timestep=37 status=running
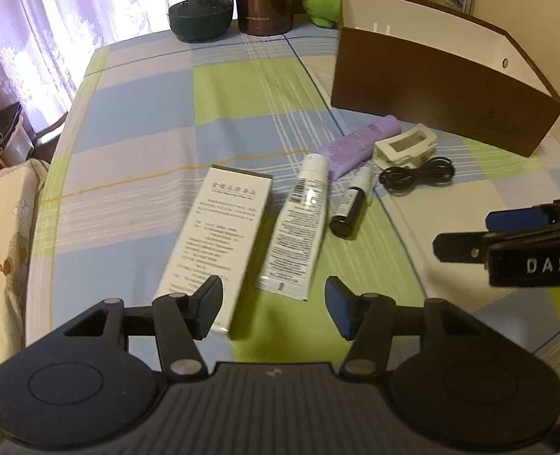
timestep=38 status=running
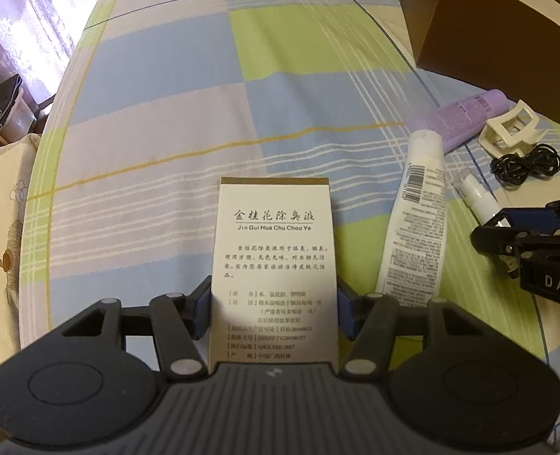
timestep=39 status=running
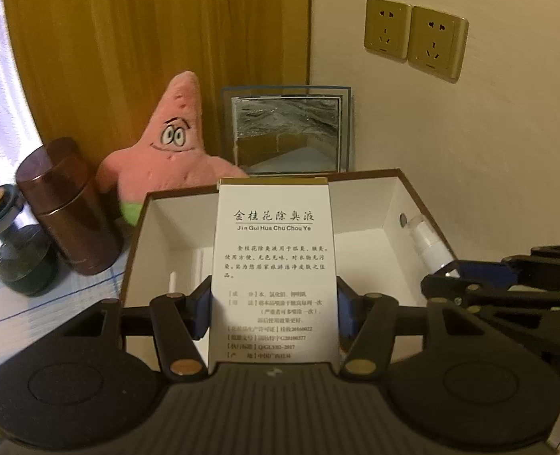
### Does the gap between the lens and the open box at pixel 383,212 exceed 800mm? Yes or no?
No

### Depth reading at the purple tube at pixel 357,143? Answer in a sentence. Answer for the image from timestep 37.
It's roughly 311mm from the lens.

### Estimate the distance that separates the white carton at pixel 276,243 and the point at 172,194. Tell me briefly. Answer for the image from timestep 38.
roughly 96mm

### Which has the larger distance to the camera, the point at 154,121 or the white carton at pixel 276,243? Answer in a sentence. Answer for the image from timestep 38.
The point at 154,121 lies farther out.

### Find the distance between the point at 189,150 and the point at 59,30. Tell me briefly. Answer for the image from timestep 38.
Just about 1412mm.

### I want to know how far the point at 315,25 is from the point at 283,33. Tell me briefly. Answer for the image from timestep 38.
Straight line: 42mm.

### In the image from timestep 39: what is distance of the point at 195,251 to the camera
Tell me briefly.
Somewhere near 430mm.

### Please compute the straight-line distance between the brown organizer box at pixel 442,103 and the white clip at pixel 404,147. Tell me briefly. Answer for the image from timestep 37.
Looks like 91mm.

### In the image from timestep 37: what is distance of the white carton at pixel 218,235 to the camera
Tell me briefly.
230mm, roughly.

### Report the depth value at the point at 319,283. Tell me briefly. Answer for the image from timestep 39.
131mm, roughly.

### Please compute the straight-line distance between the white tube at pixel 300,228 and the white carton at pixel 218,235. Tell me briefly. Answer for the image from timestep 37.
Straight line: 76mm.

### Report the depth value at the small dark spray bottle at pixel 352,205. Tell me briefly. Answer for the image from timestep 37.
Approximately 266mm.

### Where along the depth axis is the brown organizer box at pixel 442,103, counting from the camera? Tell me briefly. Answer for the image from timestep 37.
Approximately 316mm.

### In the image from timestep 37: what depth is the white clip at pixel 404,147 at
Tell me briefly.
Somewhere near 314mm.

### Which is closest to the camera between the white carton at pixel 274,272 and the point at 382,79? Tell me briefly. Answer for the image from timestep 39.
The white carton at pixel 274,272, I think.

